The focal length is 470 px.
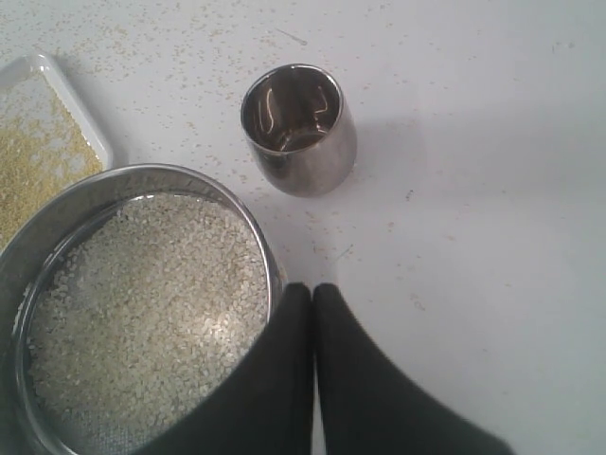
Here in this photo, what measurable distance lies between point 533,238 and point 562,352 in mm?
77

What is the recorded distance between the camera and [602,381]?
286 mm

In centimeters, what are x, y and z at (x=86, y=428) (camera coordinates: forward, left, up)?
(32.4, 14.8, -14.9)

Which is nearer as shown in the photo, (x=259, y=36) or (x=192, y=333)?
(x=192, y=333)

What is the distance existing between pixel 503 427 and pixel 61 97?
46.8 cm

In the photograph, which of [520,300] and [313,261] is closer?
[520,300]

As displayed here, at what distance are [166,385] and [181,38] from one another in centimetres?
33.6

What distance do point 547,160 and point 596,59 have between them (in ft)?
0.350

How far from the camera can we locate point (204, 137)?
16.51 inches

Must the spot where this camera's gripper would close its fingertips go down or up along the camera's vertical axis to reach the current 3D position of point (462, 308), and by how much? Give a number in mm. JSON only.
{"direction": "down", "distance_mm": 32}

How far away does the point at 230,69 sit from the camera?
450 millimetres

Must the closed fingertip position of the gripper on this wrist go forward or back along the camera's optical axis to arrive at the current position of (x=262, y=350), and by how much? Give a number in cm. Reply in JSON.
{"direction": "back", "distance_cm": 3.5}

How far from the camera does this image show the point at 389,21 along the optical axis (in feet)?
1.448

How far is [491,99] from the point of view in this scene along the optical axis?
15.17 inches

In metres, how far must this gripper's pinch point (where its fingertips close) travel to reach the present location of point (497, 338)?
0.230

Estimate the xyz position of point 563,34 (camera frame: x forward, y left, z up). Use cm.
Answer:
(40.0, -22.2, 15.0)

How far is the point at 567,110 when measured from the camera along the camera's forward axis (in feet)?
1.210

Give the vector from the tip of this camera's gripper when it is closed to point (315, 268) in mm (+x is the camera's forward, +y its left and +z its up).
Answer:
(228, -9, -9)

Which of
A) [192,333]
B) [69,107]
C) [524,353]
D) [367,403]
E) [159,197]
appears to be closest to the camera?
[367,403]

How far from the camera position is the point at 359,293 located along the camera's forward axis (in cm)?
33.5

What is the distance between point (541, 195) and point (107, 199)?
334mm

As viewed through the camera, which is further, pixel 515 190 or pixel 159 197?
pixel 159 197

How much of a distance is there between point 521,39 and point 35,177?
44.5 cm

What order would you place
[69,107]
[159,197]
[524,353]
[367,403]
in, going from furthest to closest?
[69,107]
[159,197]
[524,353]
[367,403]

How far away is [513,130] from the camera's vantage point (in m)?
0.370

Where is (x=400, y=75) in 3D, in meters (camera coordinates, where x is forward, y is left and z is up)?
(0.412, -0.086, 0.120)

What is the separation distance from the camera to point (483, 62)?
403mm
